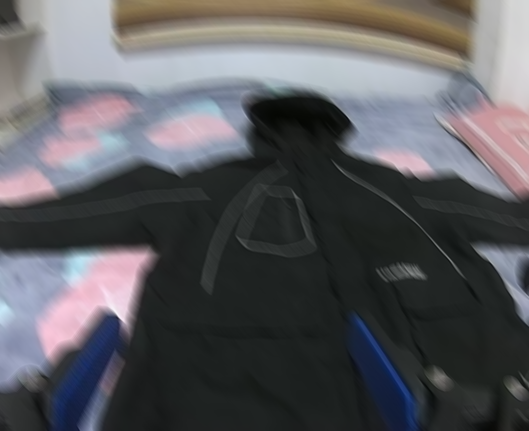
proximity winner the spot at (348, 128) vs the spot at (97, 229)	the spot at (97, 229)
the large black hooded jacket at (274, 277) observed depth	38.7 centimetres
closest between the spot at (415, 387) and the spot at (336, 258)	the spot at (415, 387)
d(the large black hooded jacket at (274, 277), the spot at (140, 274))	18.4 centimetres
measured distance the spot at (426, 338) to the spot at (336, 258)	17.0 centimetres
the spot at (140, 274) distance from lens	39.4 centimetres
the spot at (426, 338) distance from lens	30.9 centimetres
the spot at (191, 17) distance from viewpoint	86.9 centimetres
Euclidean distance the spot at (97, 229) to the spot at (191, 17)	82.7 centimetres
